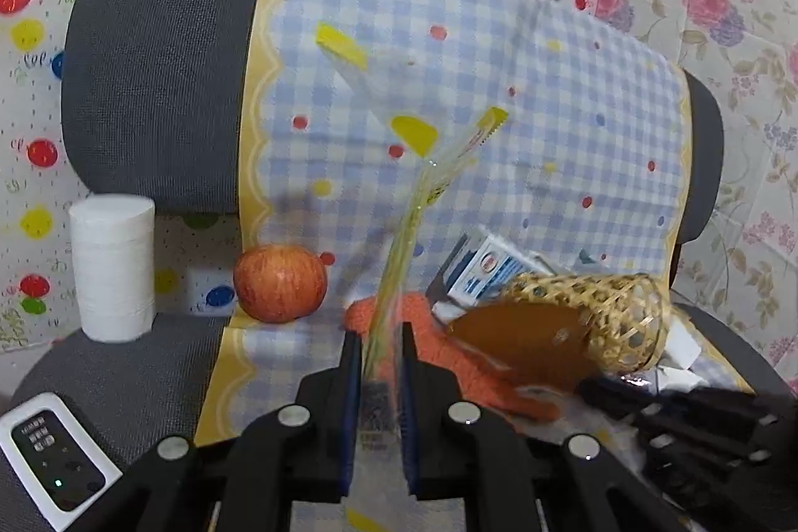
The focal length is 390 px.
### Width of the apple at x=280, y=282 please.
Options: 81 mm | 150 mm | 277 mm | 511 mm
81 mm

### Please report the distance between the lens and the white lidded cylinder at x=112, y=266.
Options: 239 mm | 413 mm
239 mm

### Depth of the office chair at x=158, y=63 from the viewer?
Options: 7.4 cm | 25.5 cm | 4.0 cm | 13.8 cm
25.5 cm

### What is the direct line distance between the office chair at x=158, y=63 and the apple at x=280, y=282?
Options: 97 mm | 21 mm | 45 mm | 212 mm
212 mm

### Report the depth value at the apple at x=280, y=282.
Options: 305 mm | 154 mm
305 mm

